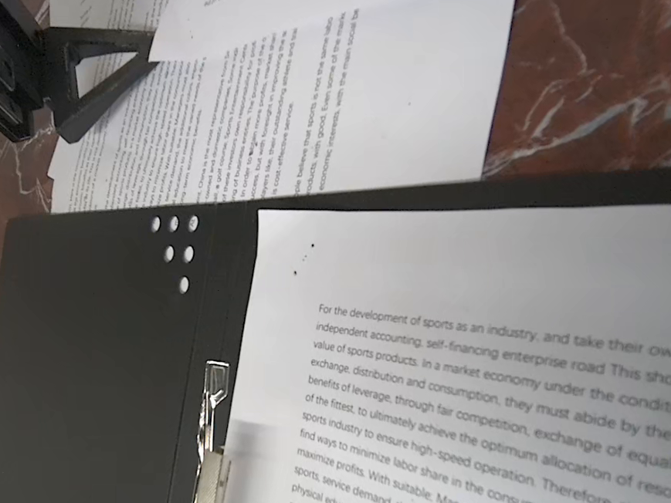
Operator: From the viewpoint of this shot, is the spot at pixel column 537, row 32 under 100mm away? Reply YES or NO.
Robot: NO.
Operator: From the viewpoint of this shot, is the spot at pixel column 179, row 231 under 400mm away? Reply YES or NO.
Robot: YES.
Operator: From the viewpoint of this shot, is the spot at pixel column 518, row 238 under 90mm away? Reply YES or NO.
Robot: NO.
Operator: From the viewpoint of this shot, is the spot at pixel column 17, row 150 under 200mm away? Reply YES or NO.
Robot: NO.
